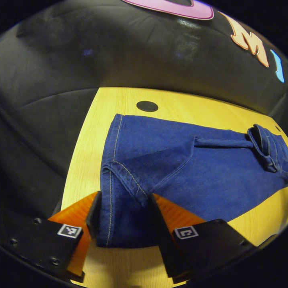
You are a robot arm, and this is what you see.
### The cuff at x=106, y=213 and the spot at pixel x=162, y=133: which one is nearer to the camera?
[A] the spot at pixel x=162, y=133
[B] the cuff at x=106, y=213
B

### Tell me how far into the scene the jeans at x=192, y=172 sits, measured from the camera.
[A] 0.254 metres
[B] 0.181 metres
B

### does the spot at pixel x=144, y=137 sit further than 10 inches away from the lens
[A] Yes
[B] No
B

